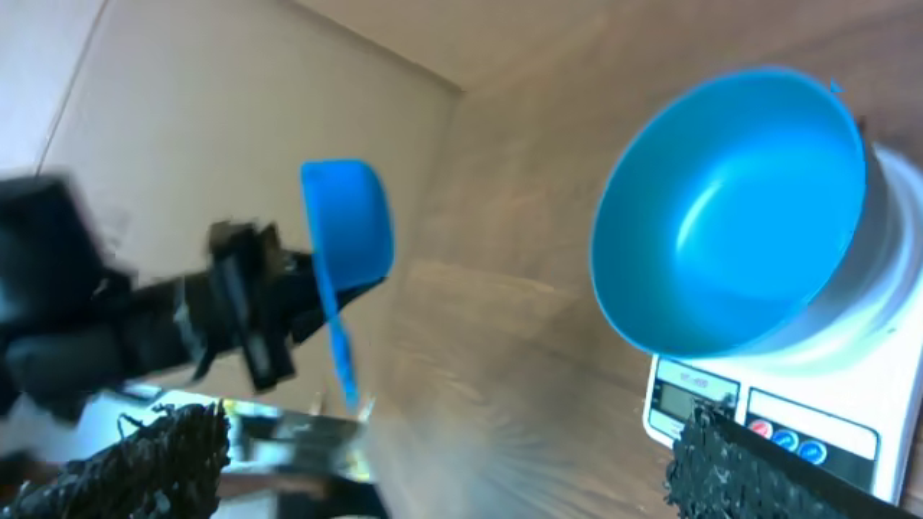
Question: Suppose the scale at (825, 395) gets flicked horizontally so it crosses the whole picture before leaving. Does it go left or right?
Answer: left

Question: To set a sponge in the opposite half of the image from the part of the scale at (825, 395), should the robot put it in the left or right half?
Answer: left

